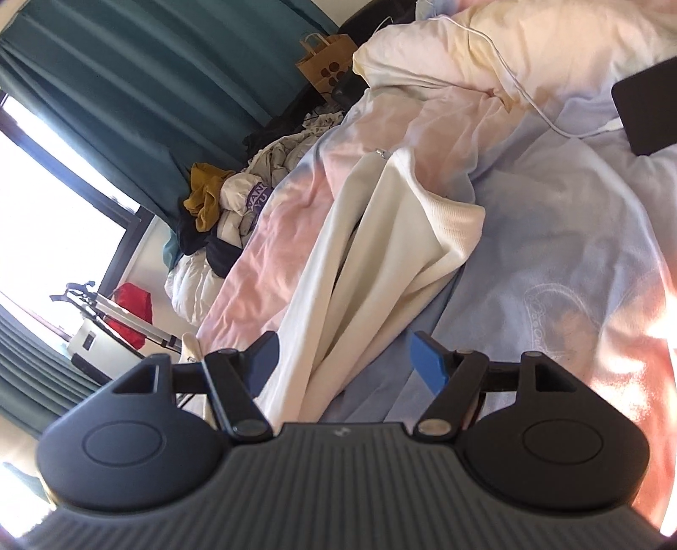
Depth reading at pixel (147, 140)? Approx. 1129 millimetres.
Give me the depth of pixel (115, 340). Approx. 978 millimetres.
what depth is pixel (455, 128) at Approx. 338 millimetres.
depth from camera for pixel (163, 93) Approx. 1149 millimetres.
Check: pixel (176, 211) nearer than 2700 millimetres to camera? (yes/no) Yes.
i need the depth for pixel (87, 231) Approx. 1277 millimetres.
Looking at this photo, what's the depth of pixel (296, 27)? Approx. 1336 millimetres.
